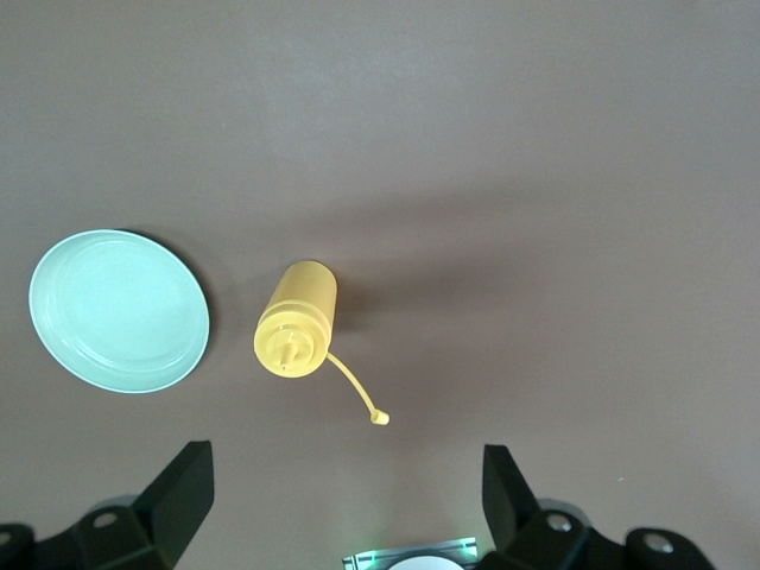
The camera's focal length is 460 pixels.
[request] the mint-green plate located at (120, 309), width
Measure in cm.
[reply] 19.5 cm
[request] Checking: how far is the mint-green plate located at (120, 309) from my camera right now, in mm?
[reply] 534 mm
